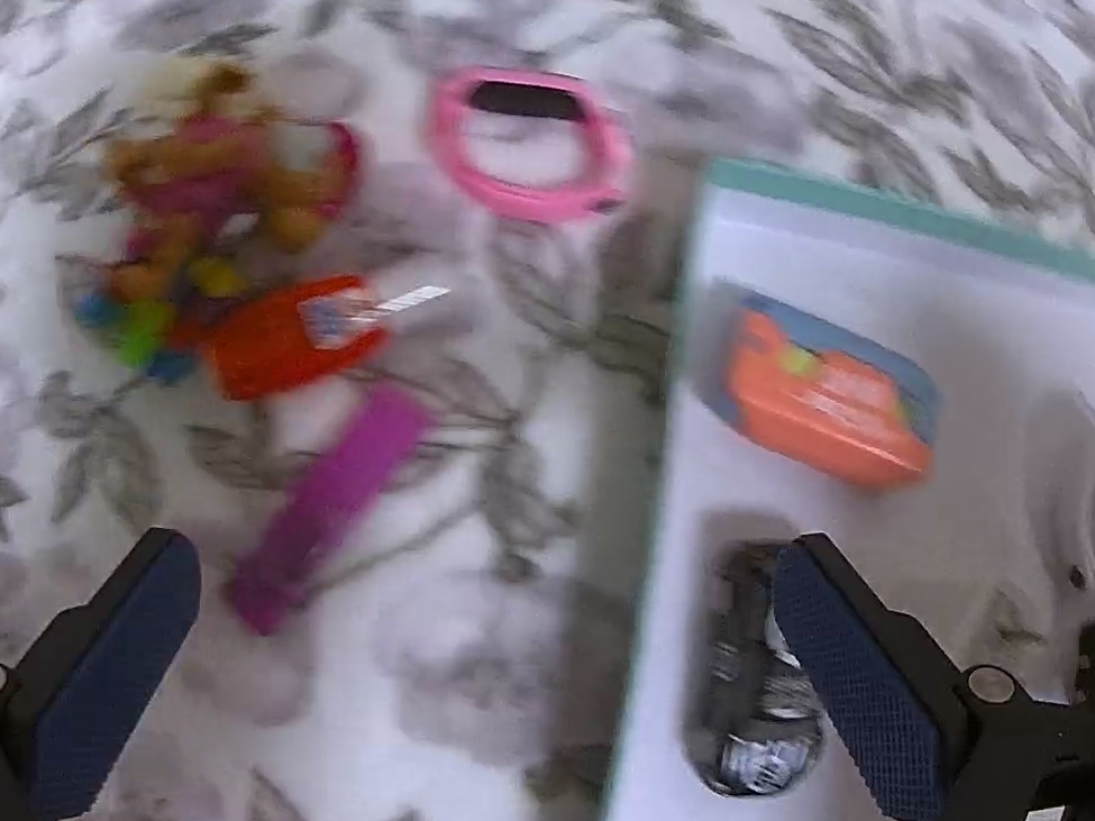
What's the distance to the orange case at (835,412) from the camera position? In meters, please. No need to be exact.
0.17 meters

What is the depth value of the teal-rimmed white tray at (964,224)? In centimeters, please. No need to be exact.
18 centimeters

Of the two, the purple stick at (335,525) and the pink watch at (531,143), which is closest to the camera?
the purple stick

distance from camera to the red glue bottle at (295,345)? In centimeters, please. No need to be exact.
19 centimeters

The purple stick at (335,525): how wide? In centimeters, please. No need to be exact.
2 centimeters

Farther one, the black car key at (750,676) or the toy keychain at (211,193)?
the toy keychain

